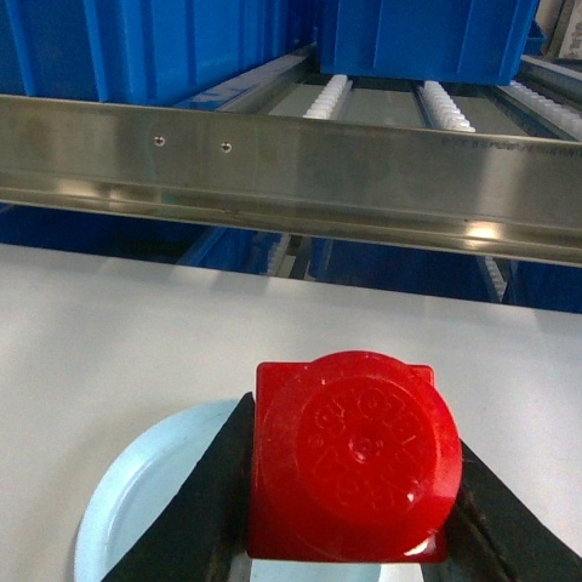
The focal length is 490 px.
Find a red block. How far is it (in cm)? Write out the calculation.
Location: (358, 457)
Endpoints: (253, 453), (460, 461)
Size in the image = √((460 − 253)² + (461 − 453)²) = 207 px
Physical size ≈ 3.0 cm
Depth = focal length × physical size ÷ size in the image = 490 × 3.0 ÷ 207 = 7.1 cm
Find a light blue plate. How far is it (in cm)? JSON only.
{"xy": [148, 473], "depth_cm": 33.5}
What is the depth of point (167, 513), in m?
0.066
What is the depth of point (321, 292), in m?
0.495
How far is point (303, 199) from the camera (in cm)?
41.0
